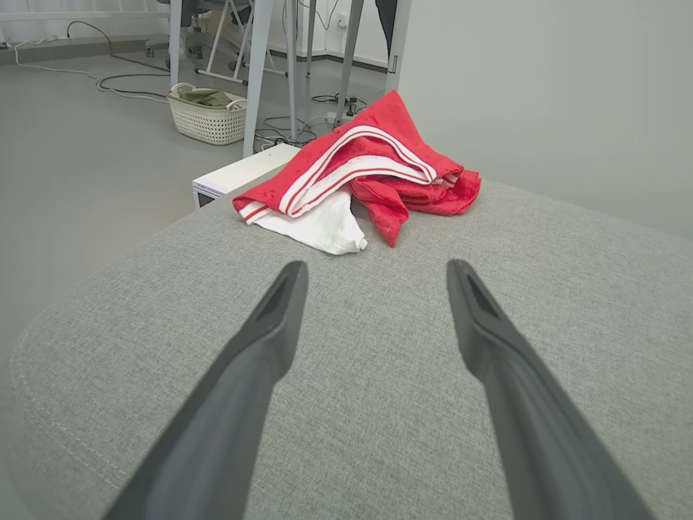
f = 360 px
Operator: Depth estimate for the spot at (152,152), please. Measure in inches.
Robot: ~53 in.
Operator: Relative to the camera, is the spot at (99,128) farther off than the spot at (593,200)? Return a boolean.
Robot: True
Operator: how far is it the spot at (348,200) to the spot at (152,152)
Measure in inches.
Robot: ~51 in.
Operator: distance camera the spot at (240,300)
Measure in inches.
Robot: ~11 in.
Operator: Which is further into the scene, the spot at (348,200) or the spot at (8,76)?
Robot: The spot at (8,76).
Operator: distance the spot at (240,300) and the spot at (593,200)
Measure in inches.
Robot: ~26 in.
